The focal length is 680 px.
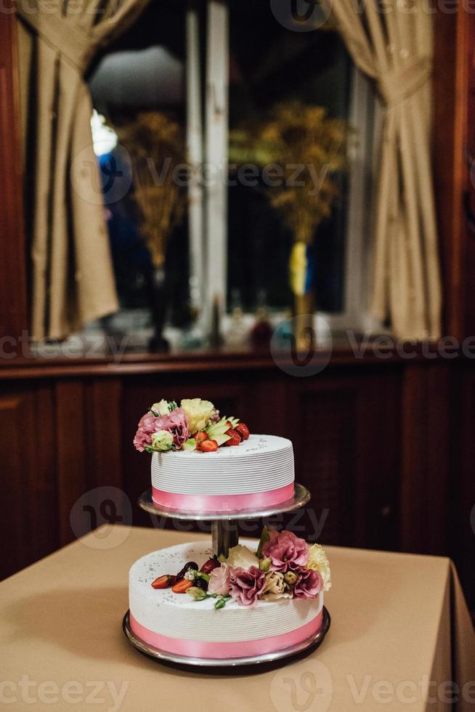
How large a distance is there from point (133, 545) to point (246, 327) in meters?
1.38

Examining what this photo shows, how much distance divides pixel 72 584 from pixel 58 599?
0.22ft

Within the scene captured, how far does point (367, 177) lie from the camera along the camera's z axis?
286 centimetres

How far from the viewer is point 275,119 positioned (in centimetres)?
271

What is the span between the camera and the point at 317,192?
2.62 m

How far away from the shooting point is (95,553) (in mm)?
1457

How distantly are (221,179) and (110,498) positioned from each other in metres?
1.30

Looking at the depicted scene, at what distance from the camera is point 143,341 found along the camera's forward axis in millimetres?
2590

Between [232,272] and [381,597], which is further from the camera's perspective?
[232,272]

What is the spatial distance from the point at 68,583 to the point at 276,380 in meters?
1.22

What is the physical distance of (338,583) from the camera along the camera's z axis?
4.28ft

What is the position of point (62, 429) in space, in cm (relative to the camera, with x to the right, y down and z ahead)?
(-54, 23, 209)

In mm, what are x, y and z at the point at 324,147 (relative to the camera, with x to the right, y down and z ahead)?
(333, -798, 2613)

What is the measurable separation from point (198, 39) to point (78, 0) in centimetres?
59

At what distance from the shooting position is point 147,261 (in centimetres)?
261

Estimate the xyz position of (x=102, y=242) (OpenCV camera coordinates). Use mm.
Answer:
(-444, -373, 2236)

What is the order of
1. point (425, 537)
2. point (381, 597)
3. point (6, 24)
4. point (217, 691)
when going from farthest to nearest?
point (425, 537)
point (6, 24)
point (381, 597)
point (217, 691)

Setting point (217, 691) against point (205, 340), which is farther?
point (205, 340)

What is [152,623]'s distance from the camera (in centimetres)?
101

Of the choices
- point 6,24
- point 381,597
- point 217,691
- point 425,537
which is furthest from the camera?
point 425,537

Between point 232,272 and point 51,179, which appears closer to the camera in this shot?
point 51,179

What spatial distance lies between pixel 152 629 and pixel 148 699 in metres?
0.12

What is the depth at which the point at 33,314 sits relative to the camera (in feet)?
7.19
